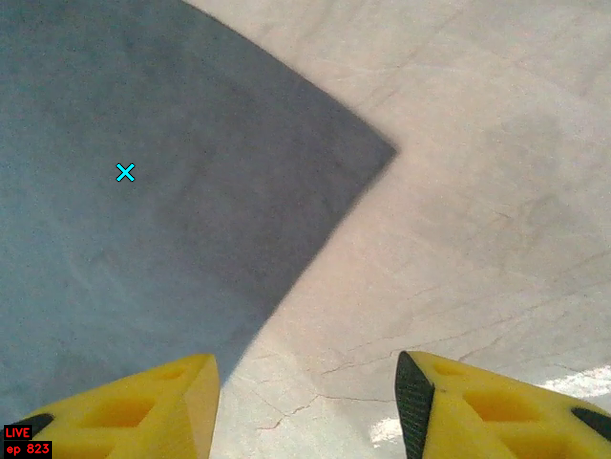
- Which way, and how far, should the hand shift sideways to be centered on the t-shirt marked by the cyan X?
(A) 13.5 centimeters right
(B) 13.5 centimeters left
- (B)
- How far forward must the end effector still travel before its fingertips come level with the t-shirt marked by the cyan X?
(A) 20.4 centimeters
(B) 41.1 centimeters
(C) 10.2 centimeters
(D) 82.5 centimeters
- (A)
